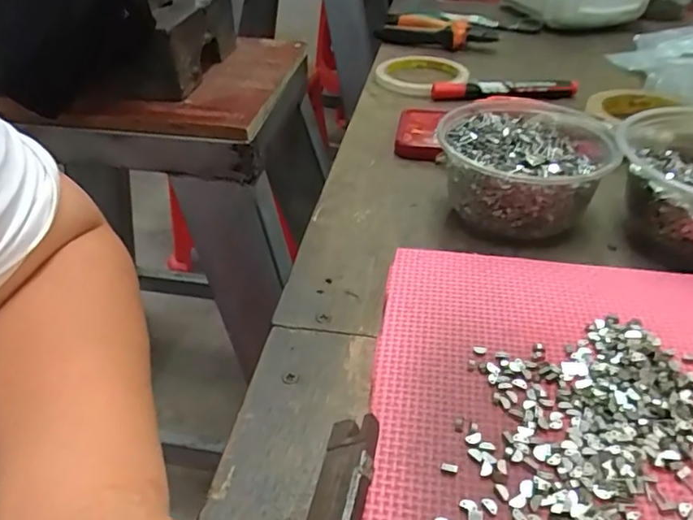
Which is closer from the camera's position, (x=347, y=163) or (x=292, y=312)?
(x=292, y=312)

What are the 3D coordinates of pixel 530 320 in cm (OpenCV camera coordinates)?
(9.5, 3.1, 29.4)

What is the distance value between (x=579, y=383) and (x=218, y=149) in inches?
18.56

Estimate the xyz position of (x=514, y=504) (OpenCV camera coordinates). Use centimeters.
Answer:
(6.3, 9.2, 21.5)

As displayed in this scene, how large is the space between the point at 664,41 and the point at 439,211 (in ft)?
1.532

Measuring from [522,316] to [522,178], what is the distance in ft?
0.281

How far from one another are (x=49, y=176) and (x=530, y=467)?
0.255 m

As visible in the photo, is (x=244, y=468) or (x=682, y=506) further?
(x=244, y=468)

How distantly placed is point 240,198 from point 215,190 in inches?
1.16

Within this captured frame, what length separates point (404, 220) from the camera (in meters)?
0.403

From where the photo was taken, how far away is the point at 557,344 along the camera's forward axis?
10.97 inches

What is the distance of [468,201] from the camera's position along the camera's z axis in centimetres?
36.5

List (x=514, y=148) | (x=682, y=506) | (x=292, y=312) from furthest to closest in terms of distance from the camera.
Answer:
(x=514, y=148) → (x=292, y=312) → (x=682, y=506)

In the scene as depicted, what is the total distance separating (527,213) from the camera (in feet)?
1.138

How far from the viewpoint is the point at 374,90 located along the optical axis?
23.38 inches

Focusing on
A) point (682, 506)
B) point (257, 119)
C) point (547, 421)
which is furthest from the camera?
point (257, 119)

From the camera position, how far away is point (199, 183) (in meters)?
0.656

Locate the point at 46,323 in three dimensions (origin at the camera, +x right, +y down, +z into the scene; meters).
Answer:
(-0.133, 0.028, 0.258)

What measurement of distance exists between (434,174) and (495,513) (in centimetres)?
28.9

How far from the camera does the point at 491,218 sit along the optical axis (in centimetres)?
36.2

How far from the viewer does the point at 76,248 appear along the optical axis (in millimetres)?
297

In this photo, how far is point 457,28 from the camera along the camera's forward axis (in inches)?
27.01

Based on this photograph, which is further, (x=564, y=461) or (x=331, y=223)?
(x=331, y=223)
